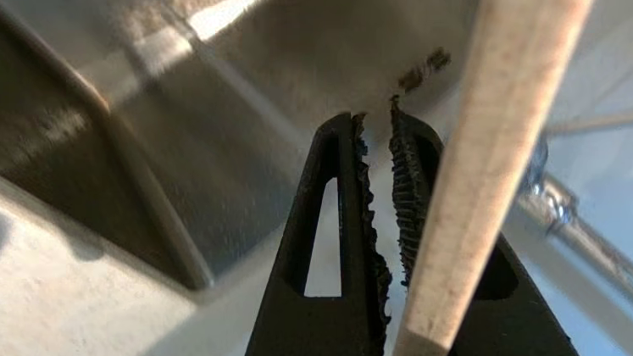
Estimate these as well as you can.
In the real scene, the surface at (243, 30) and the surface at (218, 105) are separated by 78 millimeters, point to point.
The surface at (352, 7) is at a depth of 487 millimeters.
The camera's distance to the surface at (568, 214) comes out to 416 millimeters.
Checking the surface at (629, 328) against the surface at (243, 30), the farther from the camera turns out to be the surface at (243, 30).
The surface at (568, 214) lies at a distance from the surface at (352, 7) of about 254 millimeters.
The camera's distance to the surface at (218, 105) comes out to 474 millimeters.
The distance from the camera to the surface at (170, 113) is 479 millimeters.
